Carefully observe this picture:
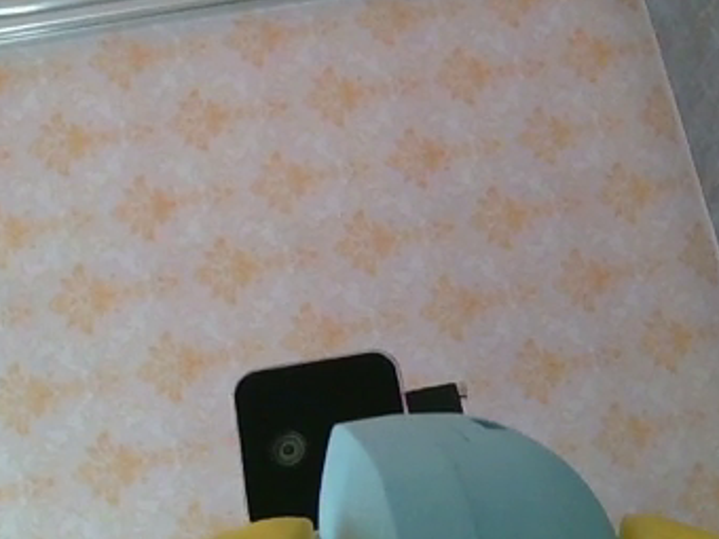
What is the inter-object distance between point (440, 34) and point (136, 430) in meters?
0.450

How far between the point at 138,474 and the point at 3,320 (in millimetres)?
175

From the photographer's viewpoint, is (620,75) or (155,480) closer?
(155,480)

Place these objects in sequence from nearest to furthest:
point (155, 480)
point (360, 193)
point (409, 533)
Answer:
1. point (409, 533)
2. point (155, 480)
3. point (360, 193)

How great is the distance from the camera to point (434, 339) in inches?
28.85

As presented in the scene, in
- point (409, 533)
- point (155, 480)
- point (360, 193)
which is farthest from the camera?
point (360, 193)

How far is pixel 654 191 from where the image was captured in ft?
2.480

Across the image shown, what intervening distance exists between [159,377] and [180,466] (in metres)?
0.076

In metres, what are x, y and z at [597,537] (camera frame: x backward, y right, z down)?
(-0.087, 0.026, 0.029)

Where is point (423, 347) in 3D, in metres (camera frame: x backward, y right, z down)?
(-0.732, 0.058, 0.069)

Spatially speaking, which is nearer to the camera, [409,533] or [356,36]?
[409,533]

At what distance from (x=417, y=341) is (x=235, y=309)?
0.527 ft

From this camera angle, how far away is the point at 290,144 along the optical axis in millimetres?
766

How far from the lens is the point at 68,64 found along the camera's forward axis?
77.9 cm

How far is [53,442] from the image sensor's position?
0.719m

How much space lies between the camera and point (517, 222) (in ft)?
2.467

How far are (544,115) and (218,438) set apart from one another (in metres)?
0.415

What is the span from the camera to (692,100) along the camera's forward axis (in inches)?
25.47

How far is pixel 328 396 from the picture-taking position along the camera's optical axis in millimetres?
208

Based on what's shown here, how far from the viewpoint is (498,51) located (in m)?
0.783

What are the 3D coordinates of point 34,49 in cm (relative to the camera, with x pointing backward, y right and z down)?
(-78.1, -29.1, -20.0)

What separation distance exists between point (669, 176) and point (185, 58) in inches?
18.39

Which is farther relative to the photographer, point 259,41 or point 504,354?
point 259,41
